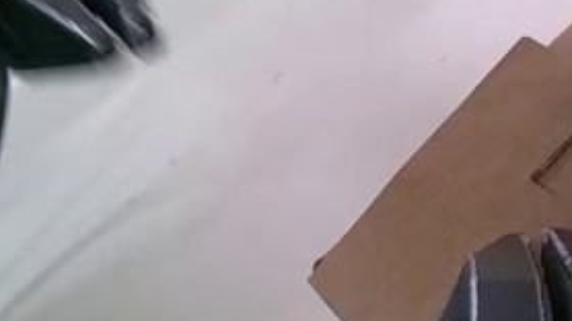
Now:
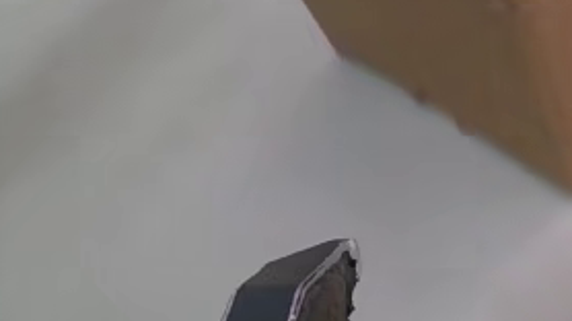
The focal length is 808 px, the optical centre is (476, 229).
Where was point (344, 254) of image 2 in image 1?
on the gripper
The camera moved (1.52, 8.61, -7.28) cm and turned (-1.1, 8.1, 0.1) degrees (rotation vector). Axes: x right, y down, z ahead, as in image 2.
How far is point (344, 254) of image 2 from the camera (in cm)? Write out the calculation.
Match in image 1: it moves with the camera, so can't triangulate
Estimated depth ~ 9.5 cm
